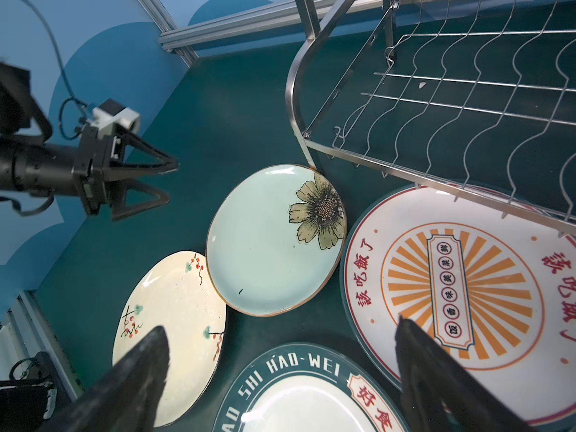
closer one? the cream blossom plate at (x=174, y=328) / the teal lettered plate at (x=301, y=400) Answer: the teal lettered plate
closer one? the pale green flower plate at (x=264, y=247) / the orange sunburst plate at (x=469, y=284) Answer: the orange sunburst plate
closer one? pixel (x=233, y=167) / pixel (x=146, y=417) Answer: pixel (x=146, y=417)
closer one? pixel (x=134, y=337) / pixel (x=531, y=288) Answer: pixel (x=531, y=288)
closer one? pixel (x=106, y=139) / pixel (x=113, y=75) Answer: pixel (x=106, y=139)
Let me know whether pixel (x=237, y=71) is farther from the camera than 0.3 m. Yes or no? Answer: yes
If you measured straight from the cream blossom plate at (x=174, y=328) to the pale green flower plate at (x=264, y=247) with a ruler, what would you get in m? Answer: approx. 0.168 m
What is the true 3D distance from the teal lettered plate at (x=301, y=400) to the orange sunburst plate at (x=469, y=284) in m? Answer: approx. 0.192 m
